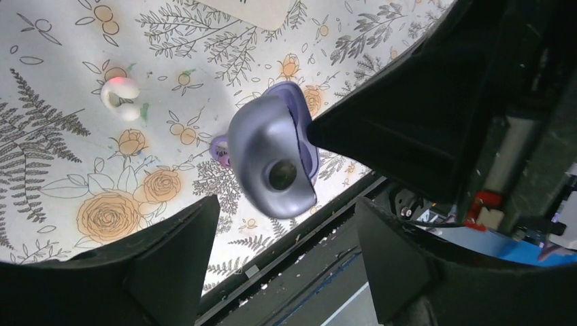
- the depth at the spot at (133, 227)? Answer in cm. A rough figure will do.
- Approximately 22 centimeters.
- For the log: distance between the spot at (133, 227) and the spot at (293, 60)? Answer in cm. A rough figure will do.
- Estimated: 19 centimeters.
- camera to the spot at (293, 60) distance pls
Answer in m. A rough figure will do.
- Somewhere near 0.25 meters.
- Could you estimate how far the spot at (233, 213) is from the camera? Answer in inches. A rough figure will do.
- I'd say 10 inches.
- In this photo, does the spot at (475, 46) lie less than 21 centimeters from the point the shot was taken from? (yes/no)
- yes
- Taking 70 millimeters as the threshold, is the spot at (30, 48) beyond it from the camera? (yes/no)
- yes
